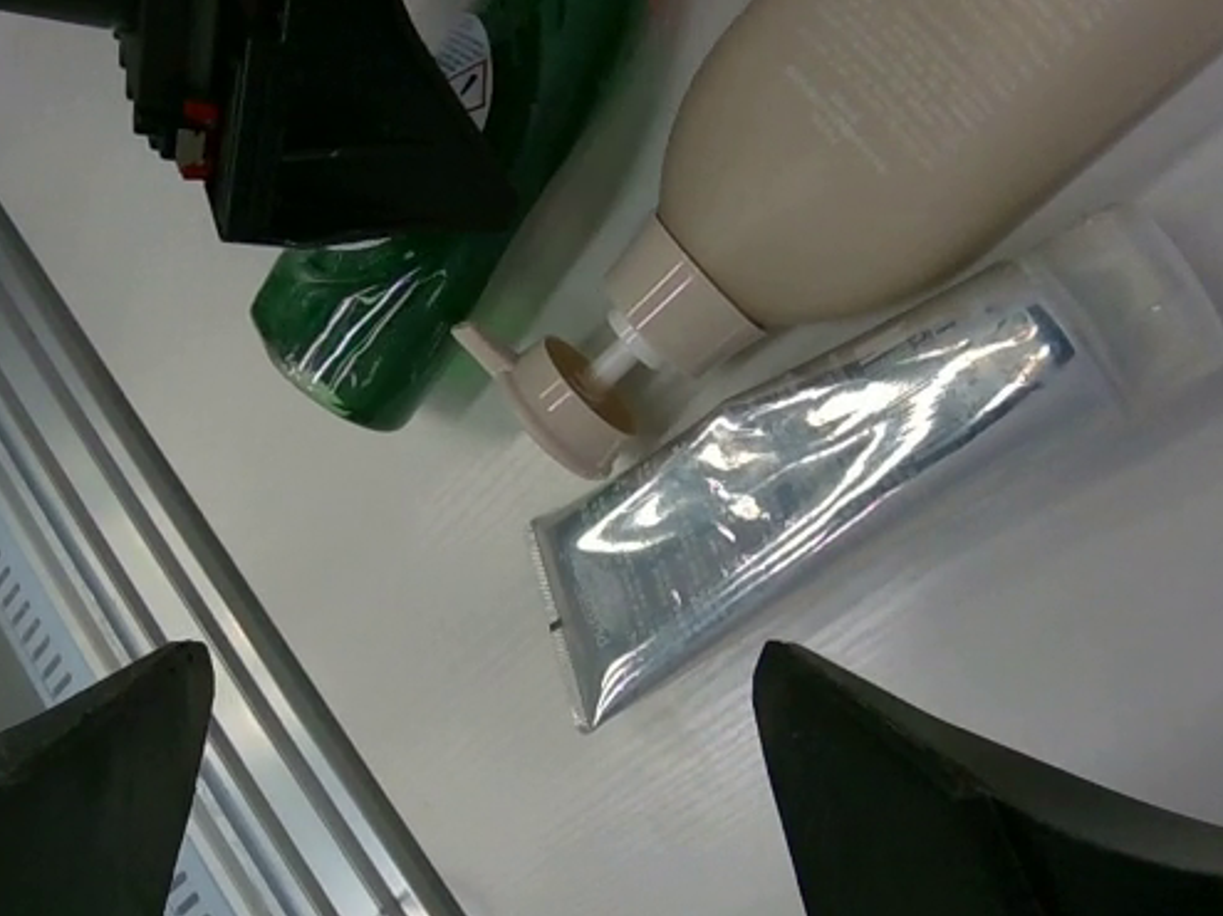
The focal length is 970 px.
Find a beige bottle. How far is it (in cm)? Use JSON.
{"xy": [912, 85], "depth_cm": 22.1}
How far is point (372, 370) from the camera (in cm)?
32.1
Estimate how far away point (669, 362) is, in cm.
27.1
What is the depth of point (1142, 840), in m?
0.073
